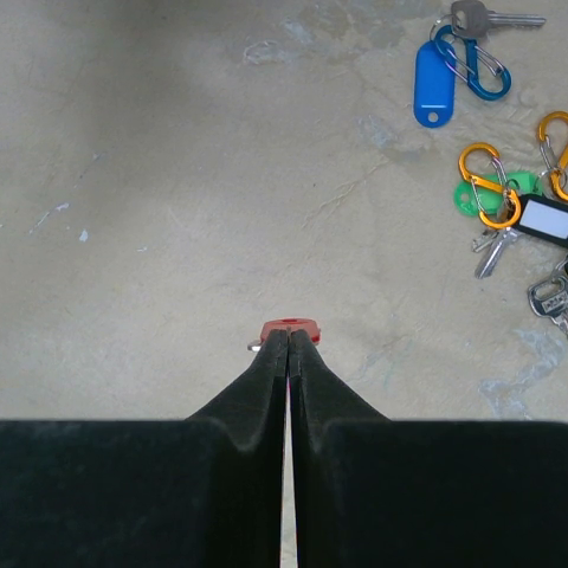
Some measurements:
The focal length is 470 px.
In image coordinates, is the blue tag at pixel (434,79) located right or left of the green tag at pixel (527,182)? left
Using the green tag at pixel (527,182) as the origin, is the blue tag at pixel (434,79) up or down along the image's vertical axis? up
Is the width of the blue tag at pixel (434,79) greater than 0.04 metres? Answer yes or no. no
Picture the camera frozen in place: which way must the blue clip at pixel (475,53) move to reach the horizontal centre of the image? left
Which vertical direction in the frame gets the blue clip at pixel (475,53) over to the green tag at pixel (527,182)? down
